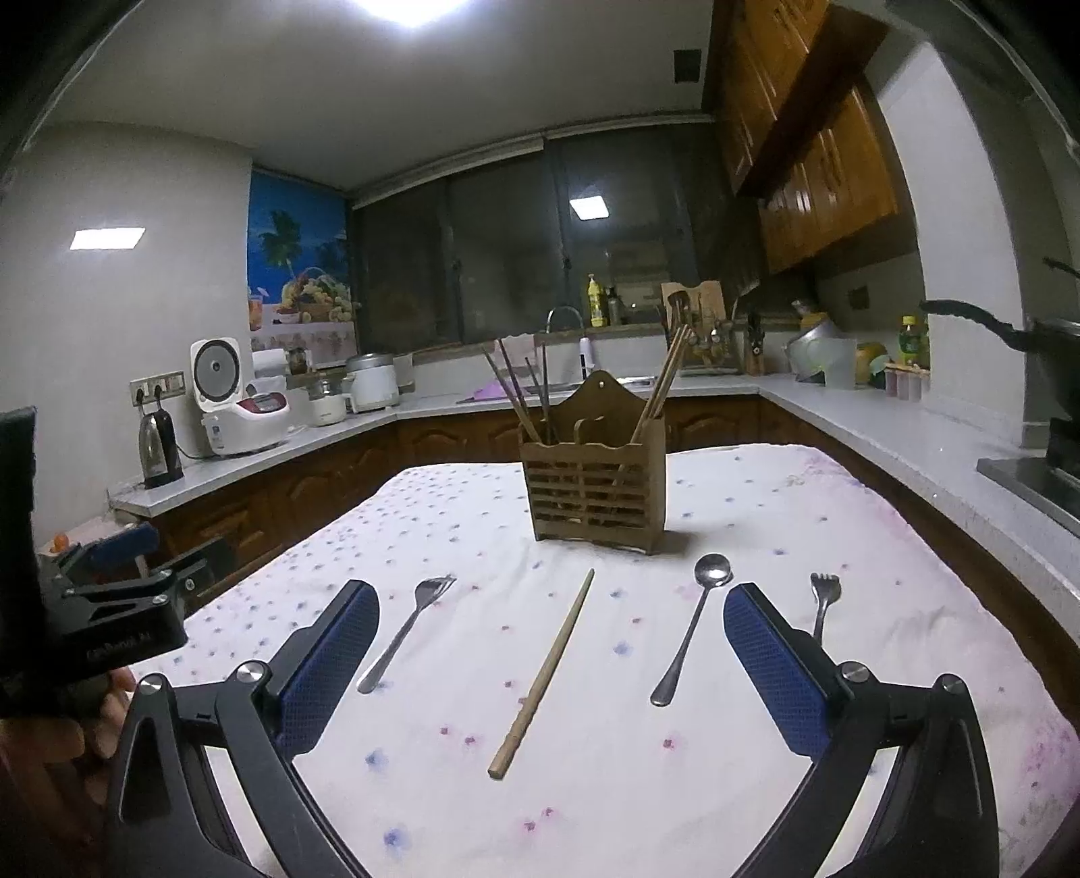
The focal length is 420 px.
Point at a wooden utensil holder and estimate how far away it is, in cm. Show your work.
Position in the image: (594, 492)
Opposite edges: (592, 375), (592, 541)
Span in the image = 541 − 375 = 166 px
Real span ≈ 18.8 cm
Depth = focal length × real span / span in the image = 420 × 18.8 / 166 = 47.6 cm
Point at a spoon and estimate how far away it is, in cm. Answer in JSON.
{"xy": [714, 568], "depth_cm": 34.9}
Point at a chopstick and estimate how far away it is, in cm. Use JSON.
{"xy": [504, 757], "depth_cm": 19.6}
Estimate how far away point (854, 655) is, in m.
0.210
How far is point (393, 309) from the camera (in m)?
2.323
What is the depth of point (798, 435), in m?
0.888
